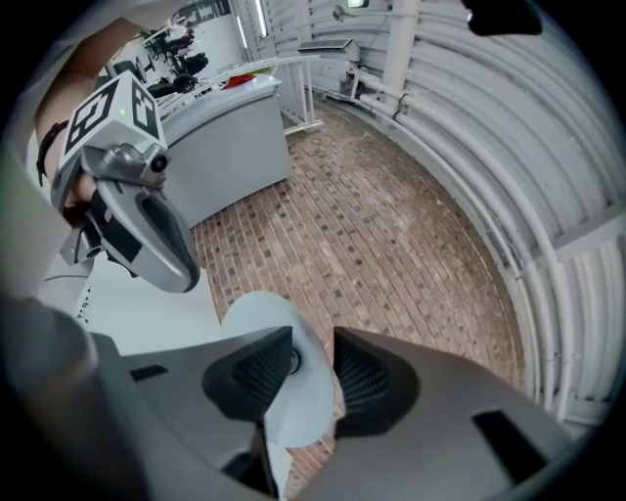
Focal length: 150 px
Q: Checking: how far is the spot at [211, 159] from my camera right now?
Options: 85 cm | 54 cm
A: 54 cm
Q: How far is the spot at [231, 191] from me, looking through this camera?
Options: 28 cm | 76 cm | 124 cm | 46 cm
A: 76 cm
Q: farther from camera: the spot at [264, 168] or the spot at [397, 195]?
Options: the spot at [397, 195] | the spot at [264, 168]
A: the spot at [397, 195]
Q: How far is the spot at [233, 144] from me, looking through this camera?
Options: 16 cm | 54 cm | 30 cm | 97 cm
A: 54 cm
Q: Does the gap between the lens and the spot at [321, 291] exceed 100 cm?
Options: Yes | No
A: No
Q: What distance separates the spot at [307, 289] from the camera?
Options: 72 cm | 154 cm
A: 72 cm
